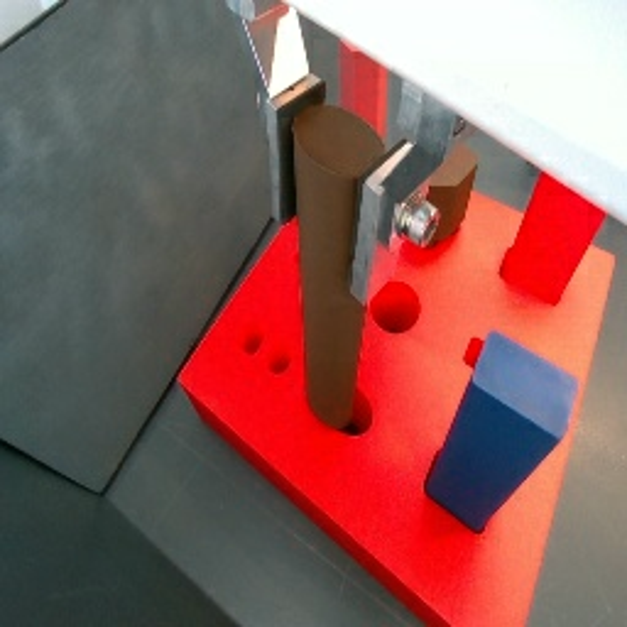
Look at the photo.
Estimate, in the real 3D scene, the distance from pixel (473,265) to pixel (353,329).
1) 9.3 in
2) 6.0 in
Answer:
2
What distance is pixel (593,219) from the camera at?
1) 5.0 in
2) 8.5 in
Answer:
2
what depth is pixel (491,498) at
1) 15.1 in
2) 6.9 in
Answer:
2
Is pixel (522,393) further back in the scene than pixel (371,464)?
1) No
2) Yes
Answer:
1
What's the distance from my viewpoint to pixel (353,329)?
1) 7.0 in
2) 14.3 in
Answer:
1
